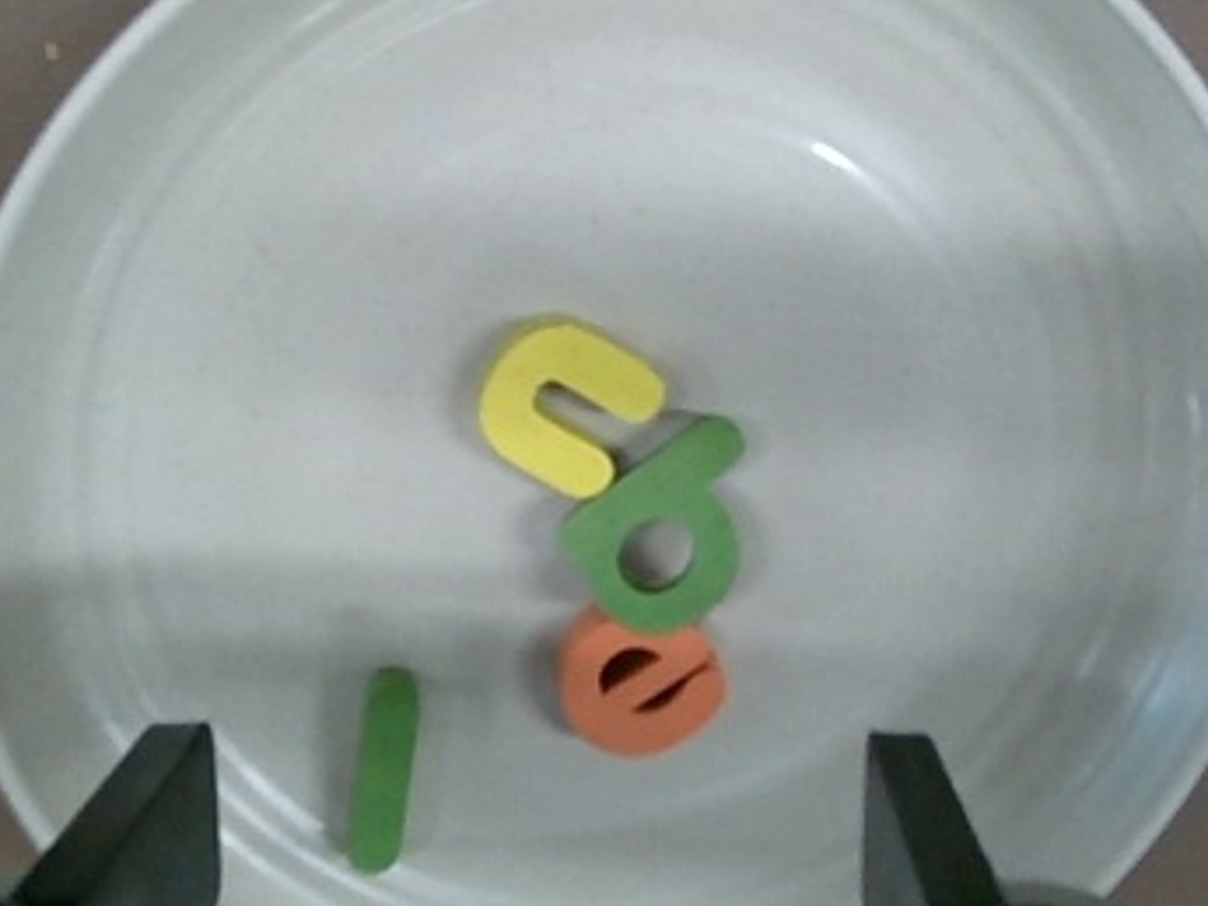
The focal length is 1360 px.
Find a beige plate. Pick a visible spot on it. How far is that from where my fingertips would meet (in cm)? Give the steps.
Where the fingertips would meet: at (549, 785), depth: about 16.4 cm
Beige plate: at (947, 183), depth: about 21.1 cm
Ahead = object depth - fingertip depth = 21.1 - 16.4 = 4.7 cm
Right of the fingertips: about 5.9 cm
Down from the fingertips: about -7.7 cm
Distance = sqrt(ahead^2 + right^2 + down^2) = sqrt(4.7^2 + 5.9^2 + (-7.7)^2) = 10.8 cm
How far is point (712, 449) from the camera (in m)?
0.210
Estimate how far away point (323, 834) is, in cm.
21.7
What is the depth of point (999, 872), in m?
0.226
